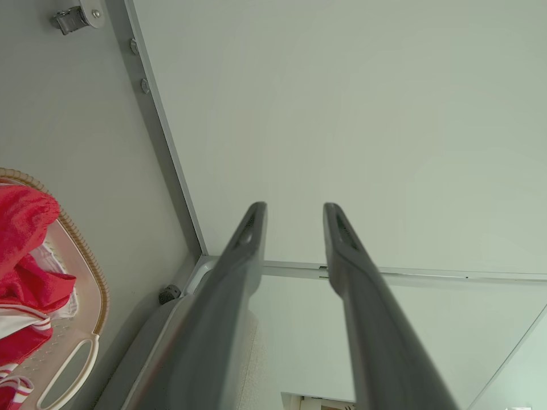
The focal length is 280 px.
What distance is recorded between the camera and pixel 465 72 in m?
0.520

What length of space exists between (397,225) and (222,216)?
52.4 centimetres

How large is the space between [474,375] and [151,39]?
1.700 meters

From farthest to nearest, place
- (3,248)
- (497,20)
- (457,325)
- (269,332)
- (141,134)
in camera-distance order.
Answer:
(269,332) → (457,325) → (141,134) → (497,20) → (3,248)

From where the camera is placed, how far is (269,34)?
55.8cm

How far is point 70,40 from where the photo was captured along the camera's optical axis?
0.524m

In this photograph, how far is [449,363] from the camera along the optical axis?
113.3 cm

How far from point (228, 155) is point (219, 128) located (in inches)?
2.98

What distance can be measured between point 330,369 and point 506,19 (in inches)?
57.00

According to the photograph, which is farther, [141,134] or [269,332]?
[269,332]

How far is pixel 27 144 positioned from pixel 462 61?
80.7cm

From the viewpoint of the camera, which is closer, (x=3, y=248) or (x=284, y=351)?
(x=3, y=248)

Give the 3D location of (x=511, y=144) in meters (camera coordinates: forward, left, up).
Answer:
(0.582, -0.535, 0.136)

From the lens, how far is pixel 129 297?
0.730m

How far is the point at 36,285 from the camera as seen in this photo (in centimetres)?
39.3

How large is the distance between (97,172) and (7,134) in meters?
0.187

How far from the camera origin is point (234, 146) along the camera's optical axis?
727 millimetres

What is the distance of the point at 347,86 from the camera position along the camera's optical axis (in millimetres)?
589

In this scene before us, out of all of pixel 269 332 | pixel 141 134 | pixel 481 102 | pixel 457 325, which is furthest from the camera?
pixel 269 332

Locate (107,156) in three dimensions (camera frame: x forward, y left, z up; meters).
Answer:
(0.636, 0.375, 0.111)

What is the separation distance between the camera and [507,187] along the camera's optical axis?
25.36 inches

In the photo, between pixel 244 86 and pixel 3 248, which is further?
pixel 244 86

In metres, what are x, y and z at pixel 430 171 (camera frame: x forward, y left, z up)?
(0.665, -0.389, 0.083)
